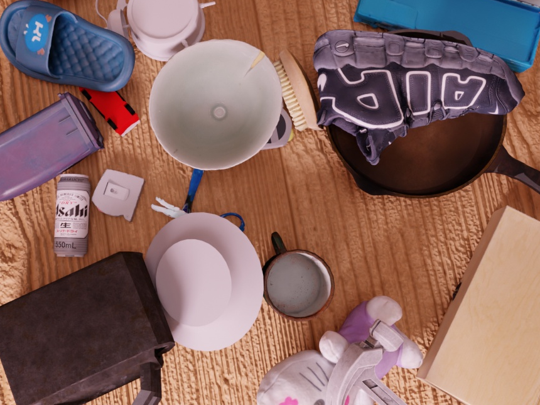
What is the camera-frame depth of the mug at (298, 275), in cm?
72.7
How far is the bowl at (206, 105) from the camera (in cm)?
76.0
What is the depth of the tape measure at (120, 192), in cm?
77.3
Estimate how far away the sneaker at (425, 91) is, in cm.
69.7
